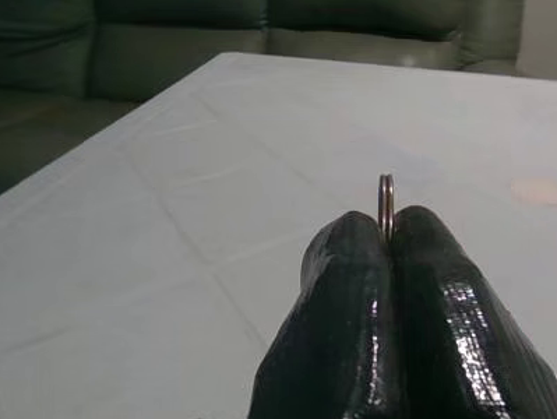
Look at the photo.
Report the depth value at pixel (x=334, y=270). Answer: Somewhere near 2.8 inches.
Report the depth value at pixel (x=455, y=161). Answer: Somewhere near 18.6 inches.
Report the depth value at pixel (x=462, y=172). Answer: Somewhere near 17.8 inches.
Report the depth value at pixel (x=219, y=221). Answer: Somewhere near 14.7 inches.
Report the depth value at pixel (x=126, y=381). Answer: Somewhere near 9.7 inches.
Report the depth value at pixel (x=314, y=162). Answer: Somewhere near 18.3 inches.
